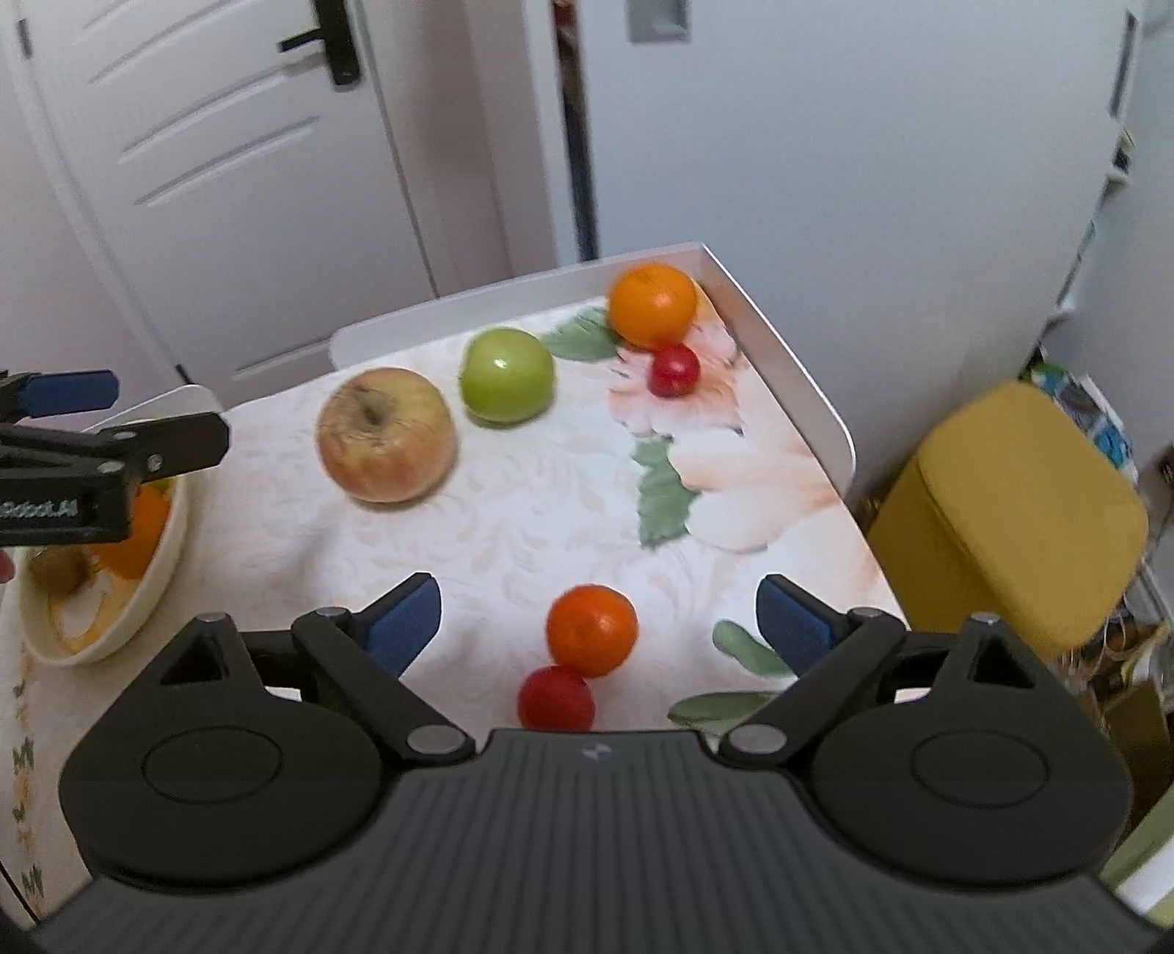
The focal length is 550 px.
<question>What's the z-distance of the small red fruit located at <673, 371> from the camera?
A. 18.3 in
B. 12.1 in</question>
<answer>B</answer>
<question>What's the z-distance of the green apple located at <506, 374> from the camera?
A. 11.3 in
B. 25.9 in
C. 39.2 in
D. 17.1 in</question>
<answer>A</answer>
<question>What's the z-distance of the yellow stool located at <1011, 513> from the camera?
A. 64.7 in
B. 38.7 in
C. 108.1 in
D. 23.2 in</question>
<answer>D</answer>
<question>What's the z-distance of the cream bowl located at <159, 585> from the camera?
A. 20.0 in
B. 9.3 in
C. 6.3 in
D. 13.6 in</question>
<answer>B</answer>
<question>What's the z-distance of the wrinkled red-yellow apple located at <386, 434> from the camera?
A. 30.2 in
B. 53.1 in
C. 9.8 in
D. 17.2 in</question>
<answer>C</answer>
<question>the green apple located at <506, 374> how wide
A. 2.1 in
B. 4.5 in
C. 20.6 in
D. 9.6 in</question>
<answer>A</answer>
